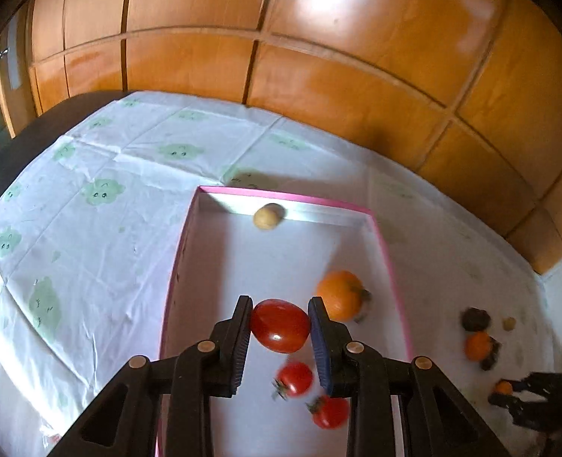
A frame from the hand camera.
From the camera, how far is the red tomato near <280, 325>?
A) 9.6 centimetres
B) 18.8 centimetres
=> A
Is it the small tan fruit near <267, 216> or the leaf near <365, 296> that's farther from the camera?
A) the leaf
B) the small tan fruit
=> B
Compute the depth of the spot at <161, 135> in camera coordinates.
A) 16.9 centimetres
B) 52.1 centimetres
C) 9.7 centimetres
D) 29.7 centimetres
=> D
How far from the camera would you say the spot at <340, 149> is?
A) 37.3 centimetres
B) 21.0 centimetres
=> A
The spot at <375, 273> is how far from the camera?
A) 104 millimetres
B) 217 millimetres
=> B
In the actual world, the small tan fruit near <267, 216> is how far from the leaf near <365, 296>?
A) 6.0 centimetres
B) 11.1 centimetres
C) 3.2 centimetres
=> B
